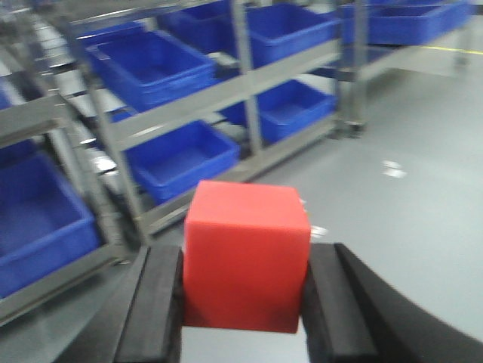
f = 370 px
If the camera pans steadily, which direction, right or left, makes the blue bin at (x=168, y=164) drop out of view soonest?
Right.

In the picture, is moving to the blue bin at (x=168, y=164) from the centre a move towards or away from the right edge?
Away from.

